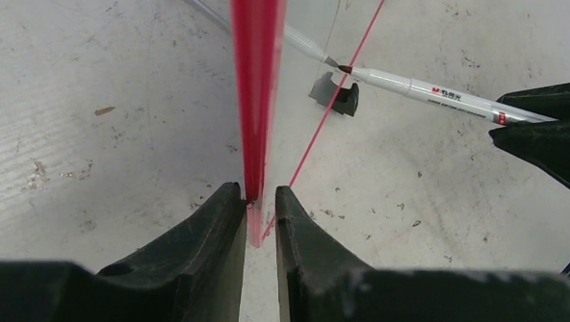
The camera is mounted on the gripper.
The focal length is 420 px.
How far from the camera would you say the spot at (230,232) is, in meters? 0.106
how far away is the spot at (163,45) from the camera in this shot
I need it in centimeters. 27.8
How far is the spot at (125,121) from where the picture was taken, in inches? 10.3
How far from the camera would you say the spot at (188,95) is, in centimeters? 28.4
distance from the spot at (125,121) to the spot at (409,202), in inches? 9.9
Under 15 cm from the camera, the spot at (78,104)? no
